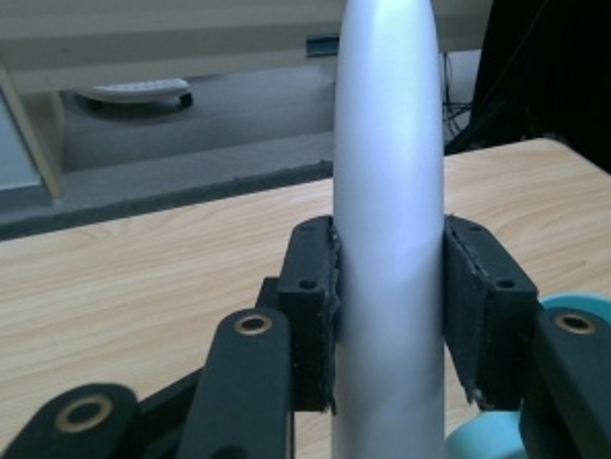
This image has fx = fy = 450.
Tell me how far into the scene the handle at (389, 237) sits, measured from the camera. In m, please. 0.089
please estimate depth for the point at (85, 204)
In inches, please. 54.1
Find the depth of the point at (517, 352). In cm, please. 7.3
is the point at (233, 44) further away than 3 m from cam no
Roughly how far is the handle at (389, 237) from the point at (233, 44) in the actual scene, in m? 1.325
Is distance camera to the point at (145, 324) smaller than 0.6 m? yes
